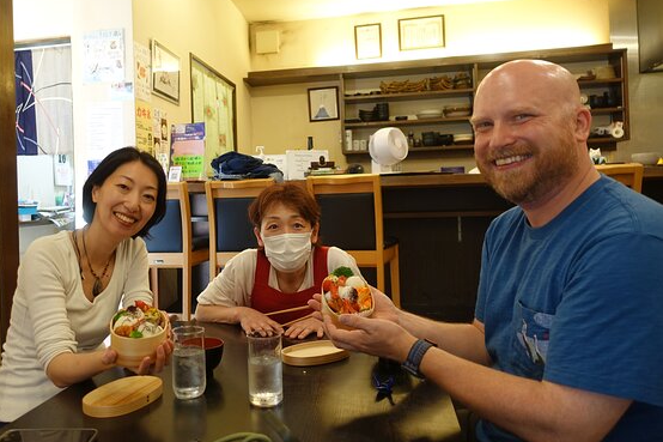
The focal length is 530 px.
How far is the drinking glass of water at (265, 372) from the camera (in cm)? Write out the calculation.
Endpoints: (264, 337), (266, 408)
Real size ≈ 12.4 cm
Size in the image = √((266 − 264)² + (408 − 337)²) = 71 px
Depth = focal length × real size / size in the image = 530 × 12.4 / 71 = 92.6 cm
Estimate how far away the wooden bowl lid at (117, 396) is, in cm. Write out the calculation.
Endpoints: (81, 408), (163, 386)
Real size ≈ 14.7 cm
Size in the image = √((163 − 81)² + (408 − 386)²) = 85 px
Depth = focal length × real size / size in the image = 530 × 14.7 / 85 = 91.7 cm
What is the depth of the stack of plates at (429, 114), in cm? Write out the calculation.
Endpoints: (415, 115), (443, 112)
Real size ≈ 32.3 cm
Size in the image = √((443 − 415)² + (115 − 112)²) = 28 px
Depth = focal length × real size / size in the image = 530 × 32.3 / 28 = 611.4 cm
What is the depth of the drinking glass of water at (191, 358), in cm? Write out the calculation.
Endpoints: (187, 325), (190, 400)
Real size ≈ 13.6 cm
Size in the image = √((190 − 187)² + (400 − 325)²) = 75 px
Depth = focal length × real size / size in the image = 530 × 13.6 / 75 = 96.1 cm
